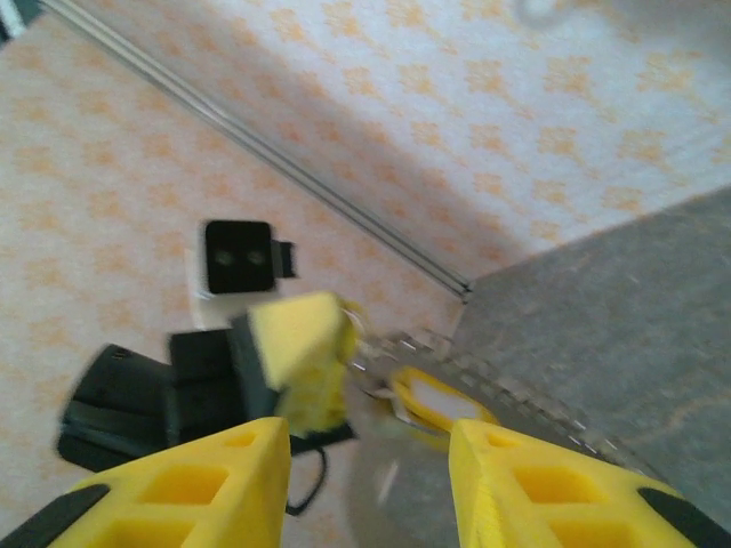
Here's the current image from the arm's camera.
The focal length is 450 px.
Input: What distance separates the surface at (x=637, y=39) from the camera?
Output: 16.8 inches
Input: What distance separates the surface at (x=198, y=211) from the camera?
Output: 31.9 inches
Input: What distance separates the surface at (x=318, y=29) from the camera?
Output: 23.4 inches
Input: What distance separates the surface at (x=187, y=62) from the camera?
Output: 30.7 inches
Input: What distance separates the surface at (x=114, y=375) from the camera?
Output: 10.0 inches
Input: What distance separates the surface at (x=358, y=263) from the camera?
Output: 35.9 inches
